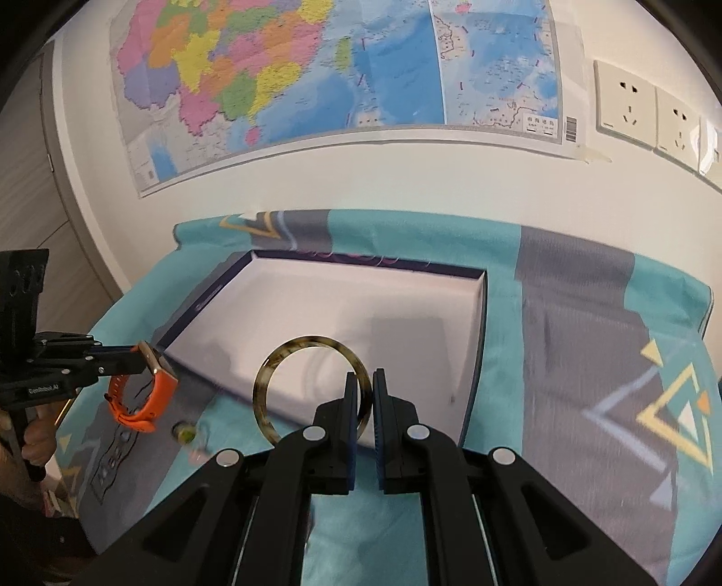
Estimate depth: pixel 160,258. -> 0.71 meters
Could you estimate how much farther pixel 528,153 is from the camera than pixel 259,432? -> 0.04 meters
How far is pixel 259,432 away from pixel 528,153? -> 0.38 meters
If I'm looking through this camera, how far away is pixel 305,156? -> 0.34 meters
Work out how far pixel 160,258 is from pixel 320,189. -> 0.68 meters
Pixel 320,189 and pixel 537,121: which one is nearer to the camera? -> pixel 537,121
Calculate the distance from pixel 308,466 to pixel 305,156. -> 0.38 meters
